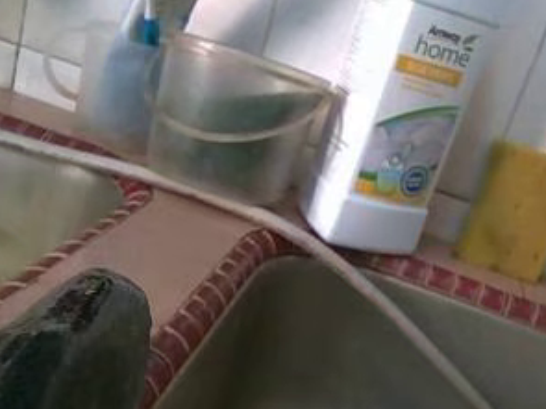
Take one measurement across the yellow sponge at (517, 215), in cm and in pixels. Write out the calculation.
True span ~ 9.0 cm
Edge pixels: (498, 271), (540, 152)
Span in the image = sqrt((540 - 498)**2 + (271 - 152)**2) = 126 px
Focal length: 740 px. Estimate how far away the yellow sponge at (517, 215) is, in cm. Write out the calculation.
Depth = focal length * true span / span in the image = 740 * 9.0 / 126 = 52.9 cm
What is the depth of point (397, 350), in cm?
51.4
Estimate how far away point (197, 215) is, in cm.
47.0
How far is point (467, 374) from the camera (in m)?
0.518
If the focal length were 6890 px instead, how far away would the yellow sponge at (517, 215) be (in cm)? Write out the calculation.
Depth = focal length * true span / span in the image = 6890 * 9.0 / 126 = 492.1 cm
